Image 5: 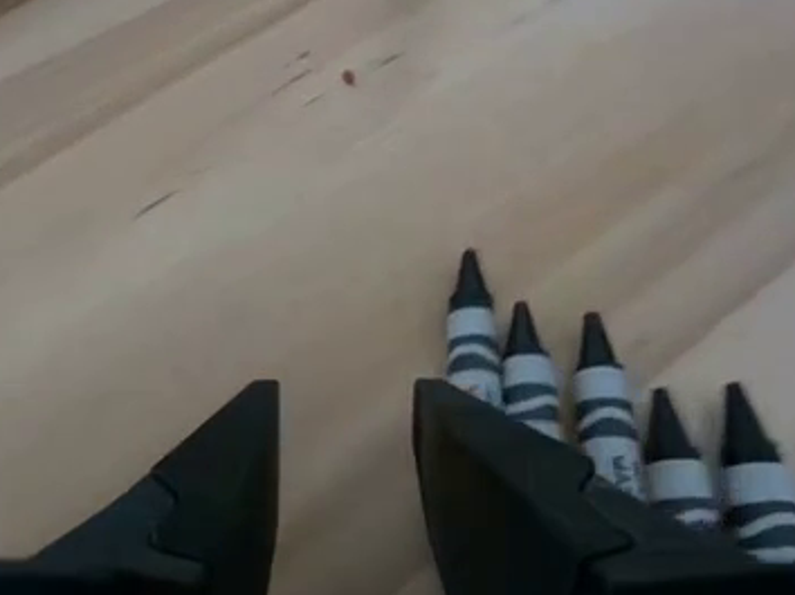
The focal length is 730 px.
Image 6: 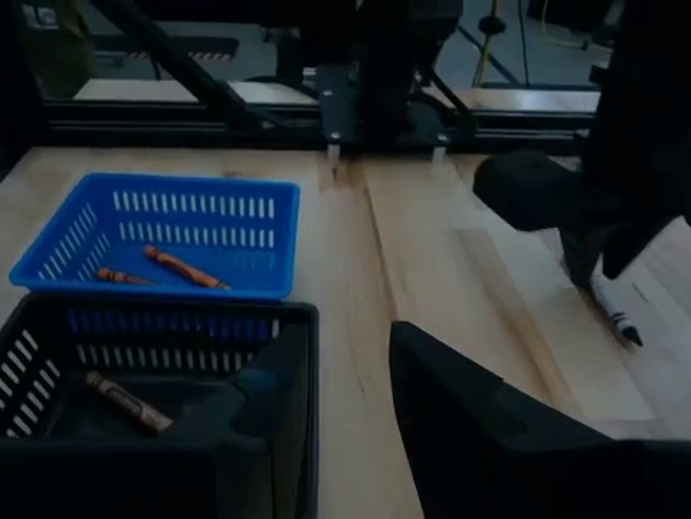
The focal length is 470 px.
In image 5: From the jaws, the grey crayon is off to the right as seen in the photo.
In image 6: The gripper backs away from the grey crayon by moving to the left.
